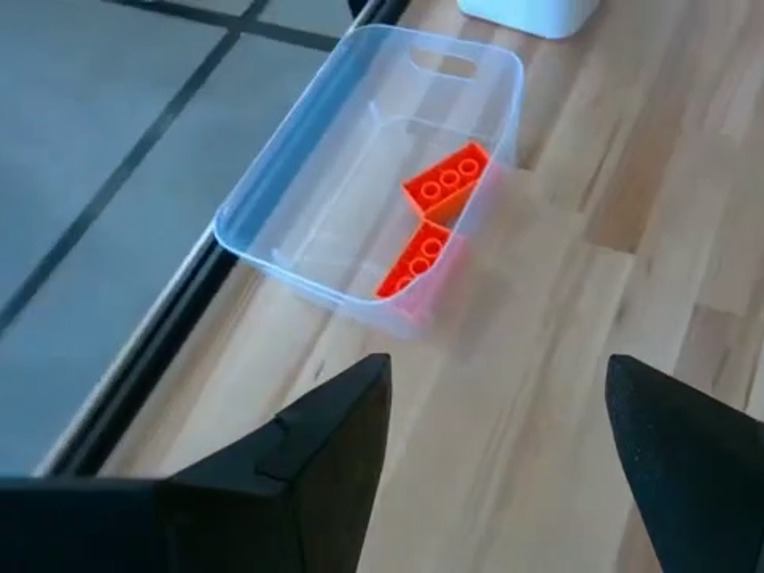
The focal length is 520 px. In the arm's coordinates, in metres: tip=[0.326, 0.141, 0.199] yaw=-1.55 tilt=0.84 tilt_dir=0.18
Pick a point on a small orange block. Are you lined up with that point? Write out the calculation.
Small orange block: at (436, 190)
Going straight down, the gripper lands at: (543, 490)
Error right in the image ≈ -0.060 m
Error up in the image ≈ 0.198 m
Image right, in the arm's axes = (cos(yaw), sin(yaw)) = (cos(-1.55), sin(-1.55)) = (0.021, -1.000)
Image up, in the arm's axes = (-sin(yaw), cos(yaw)) = (1.000, 0.021)
Move = error right × image right + error up × image up = -0.060 × (0.021, -1.000) + 0.198 × (1.000, 0.021) = (0.197, 0.064) m
Goal = tip + move = (0.326, 0.141) + (0.197, 0.064) = (0.523, 0.205) m
Distance to move = √(0.197² + 0.064²) = 0.207 m
Lined up (within 0.02 m)? 0.207 ≥ 0.02, so no
